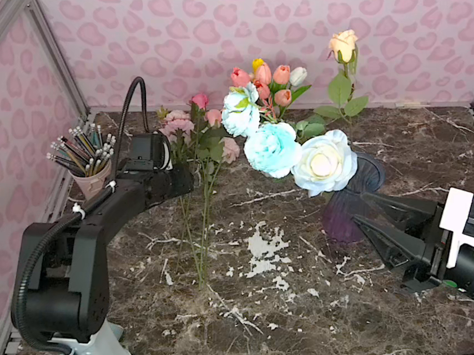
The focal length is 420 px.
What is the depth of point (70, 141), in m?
0.963
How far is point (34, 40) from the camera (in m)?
1.034
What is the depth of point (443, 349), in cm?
81.1
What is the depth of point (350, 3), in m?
1.025
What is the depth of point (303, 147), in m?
0.566
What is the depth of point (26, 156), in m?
1.011
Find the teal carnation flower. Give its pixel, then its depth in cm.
(273, 147), 55.4 cm
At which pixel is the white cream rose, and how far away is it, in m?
(324, 164), 0.553 m
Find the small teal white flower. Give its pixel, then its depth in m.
(241, 111), 0.523 m
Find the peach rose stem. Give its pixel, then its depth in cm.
(343, 45), 73.9 cm
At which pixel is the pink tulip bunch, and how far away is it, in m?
(278, 90), 0.834 m
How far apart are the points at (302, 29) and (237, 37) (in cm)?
17.0
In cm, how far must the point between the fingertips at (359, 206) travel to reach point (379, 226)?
3.4
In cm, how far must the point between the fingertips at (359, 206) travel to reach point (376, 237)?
4.0
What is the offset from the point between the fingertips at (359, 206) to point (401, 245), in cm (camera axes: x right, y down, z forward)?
3.5, 3.6, -3.6
